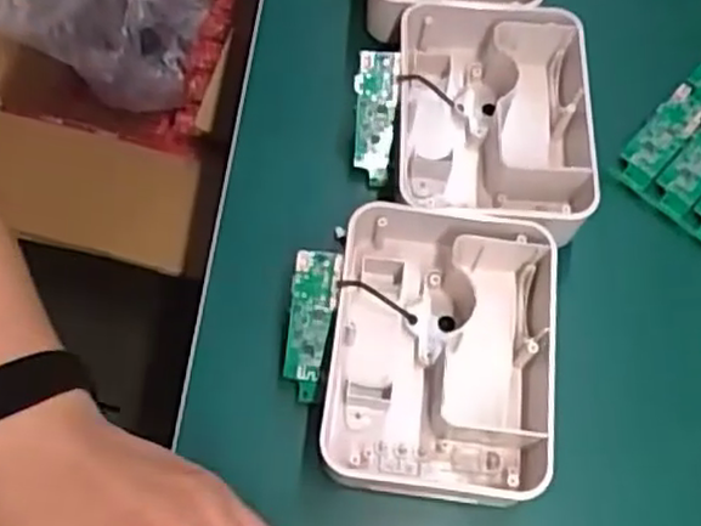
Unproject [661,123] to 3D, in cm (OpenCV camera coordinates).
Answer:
(17.5, -7.9, 45.6)

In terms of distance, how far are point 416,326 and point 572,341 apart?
0.287ft

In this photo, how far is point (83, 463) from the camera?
12.26 inches

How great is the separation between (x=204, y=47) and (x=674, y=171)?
681mm

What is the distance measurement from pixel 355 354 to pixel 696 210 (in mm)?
202

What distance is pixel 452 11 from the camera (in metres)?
0.440

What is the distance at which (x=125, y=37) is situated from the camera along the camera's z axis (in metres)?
0.980

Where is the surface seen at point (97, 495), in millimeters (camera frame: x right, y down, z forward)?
(-93, 85, 302)

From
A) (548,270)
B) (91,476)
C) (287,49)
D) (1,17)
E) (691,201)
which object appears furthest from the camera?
(1,17)

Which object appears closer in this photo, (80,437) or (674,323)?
(80,437)

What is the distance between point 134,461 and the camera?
1.054 ft

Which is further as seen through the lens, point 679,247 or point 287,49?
point 287,49

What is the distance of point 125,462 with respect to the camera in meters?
0.319

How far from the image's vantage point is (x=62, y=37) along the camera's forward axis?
0.886m

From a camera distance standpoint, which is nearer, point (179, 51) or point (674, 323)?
point (674, 323)

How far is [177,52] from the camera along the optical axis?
1046 mm

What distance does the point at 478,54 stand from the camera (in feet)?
1.514

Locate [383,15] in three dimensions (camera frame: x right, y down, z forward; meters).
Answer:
(0.018, -0.138, 0.448)

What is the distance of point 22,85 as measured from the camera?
1.033 m

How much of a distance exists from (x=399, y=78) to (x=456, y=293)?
0.116 m

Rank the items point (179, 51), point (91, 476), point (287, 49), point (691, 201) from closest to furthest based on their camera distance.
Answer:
point (91, 476) → point (691, 201) → point (287, 49) → point (179, 51)

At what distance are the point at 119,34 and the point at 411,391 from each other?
73.0 cm

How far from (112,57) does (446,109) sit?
660 millimetres
